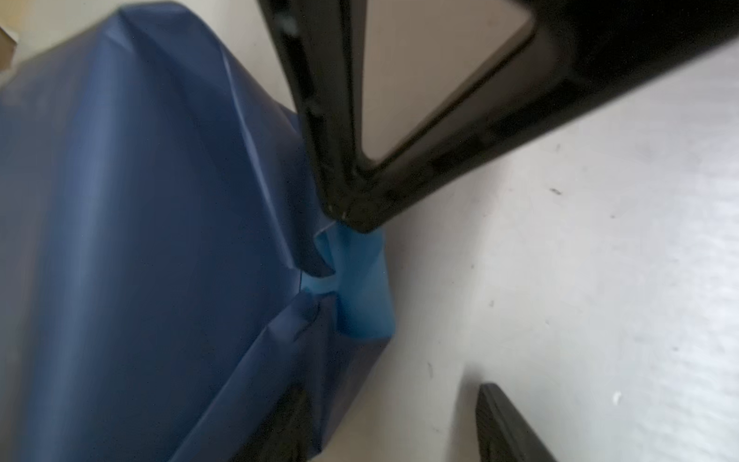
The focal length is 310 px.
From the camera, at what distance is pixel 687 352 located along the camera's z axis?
0.260 feet

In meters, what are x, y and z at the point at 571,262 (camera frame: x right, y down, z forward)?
(0.064, 0.009, 0.095)

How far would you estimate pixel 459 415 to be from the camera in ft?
0.352

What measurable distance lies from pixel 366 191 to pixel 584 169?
0.240 feet

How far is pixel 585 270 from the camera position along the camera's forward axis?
0.304 feet

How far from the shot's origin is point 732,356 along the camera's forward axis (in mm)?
75

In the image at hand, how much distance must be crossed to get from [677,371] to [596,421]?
1.01 inches

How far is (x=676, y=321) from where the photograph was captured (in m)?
0.081

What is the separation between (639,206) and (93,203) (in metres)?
0.149

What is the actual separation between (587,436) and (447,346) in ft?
0.151

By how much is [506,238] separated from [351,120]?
2.67 inches

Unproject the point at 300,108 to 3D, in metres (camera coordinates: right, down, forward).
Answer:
(-0.013, -0.022, 0.061)

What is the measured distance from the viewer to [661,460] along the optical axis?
3.15 inches

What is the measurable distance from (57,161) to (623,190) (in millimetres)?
157

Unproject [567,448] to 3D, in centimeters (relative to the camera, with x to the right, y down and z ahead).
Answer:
(6.0, 6.1, 9.1)

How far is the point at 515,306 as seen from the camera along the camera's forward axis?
4.01 inches

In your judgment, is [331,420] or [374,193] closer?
[374,193]

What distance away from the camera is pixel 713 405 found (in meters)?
0.076

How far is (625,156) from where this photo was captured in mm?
90

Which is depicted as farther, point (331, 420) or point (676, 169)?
point (331, 420)
